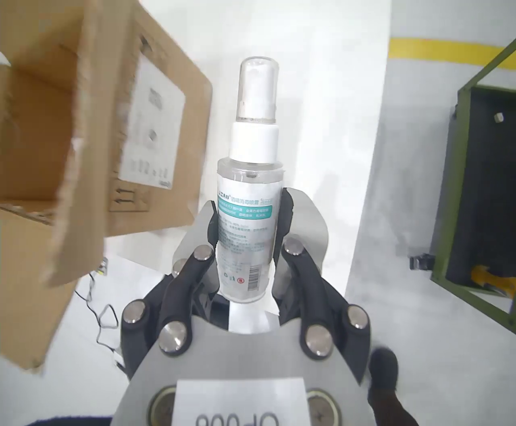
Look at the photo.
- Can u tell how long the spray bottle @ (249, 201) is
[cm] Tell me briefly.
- At its longest, the spray bottle @ (249, 201) measures roughly 14.4 cm.
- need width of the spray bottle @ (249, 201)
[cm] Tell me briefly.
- A grasp on the spray bottle @ (249, 201) requires a jaw opening of about 3.7 cm.
